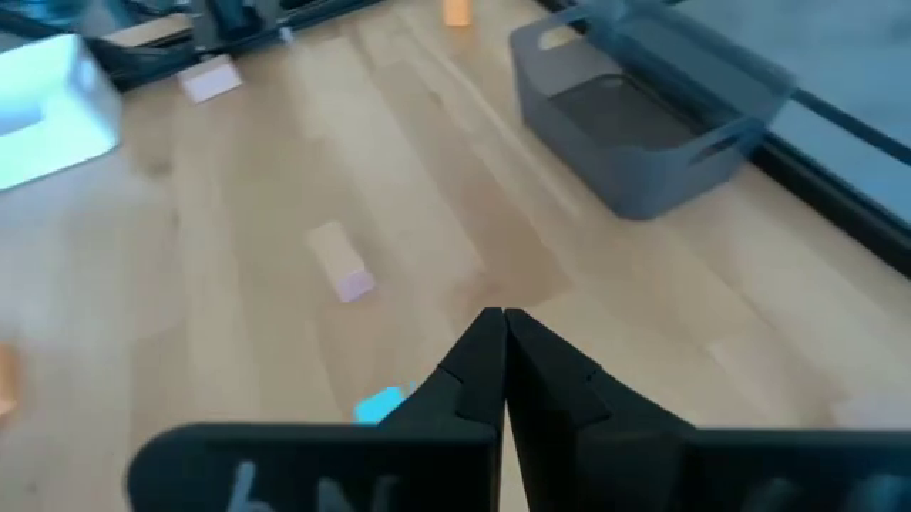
**To bring the dark grey bin at (652, 43) to the middle of the view, should the viewport pan left or right?**
Right.

**If the robot turned its wrist camera as little as possible so that the dark grey bin at (652, 43) ended up dead centre, would it turn left or right?**
Right.

